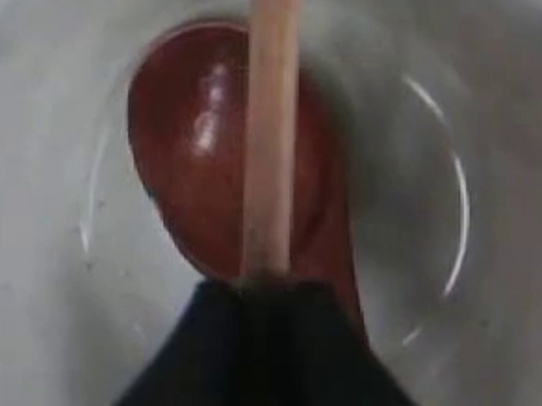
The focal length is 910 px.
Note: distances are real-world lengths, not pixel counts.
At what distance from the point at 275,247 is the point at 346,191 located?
0.053m

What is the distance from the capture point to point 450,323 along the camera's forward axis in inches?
7.40

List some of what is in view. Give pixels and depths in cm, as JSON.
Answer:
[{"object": "dark red spoon", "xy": [193, 139], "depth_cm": 16.6}, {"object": "off-white bowl", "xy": [537, 195], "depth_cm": 16.8}]

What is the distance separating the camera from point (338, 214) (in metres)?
0.168

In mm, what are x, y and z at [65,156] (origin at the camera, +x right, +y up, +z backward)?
(-41, 9, -182)

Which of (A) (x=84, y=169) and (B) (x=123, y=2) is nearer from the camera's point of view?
(B) (x=123, y=2)

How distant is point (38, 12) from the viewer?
143mm

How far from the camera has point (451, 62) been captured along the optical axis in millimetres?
167

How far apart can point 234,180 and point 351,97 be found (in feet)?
0.104

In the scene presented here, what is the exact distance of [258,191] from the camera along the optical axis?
11.8cm

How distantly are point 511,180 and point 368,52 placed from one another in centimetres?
3.6

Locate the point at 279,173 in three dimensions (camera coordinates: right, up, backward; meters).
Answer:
(0.001, 0.004, -0.118)

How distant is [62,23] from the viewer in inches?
5.93

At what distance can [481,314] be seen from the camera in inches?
7.22

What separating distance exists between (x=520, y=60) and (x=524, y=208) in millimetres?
36

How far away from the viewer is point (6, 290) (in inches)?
6.88
